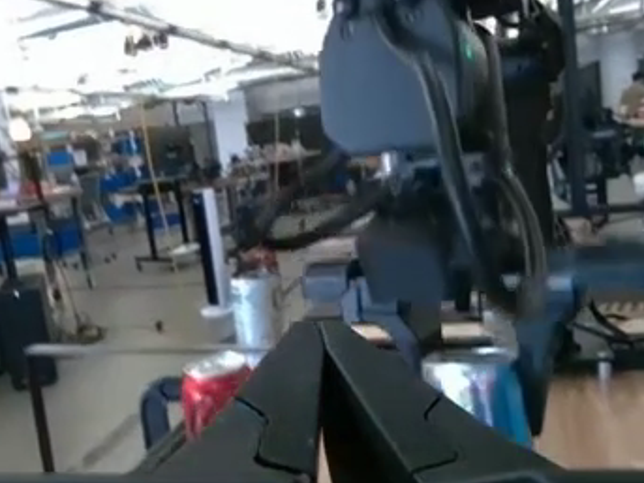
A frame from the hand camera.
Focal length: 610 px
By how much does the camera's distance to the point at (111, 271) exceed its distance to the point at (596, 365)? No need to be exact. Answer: approximately 16 ft
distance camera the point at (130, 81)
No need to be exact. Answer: approximately 17 ft
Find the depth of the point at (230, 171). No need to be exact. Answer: approximately 17 ft
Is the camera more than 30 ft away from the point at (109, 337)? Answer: no
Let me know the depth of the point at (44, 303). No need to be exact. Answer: approximately 11 ft
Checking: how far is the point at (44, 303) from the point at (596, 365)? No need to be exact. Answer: approximately 11 ft
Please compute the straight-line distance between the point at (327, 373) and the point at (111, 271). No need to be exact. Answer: approximately 19 ft
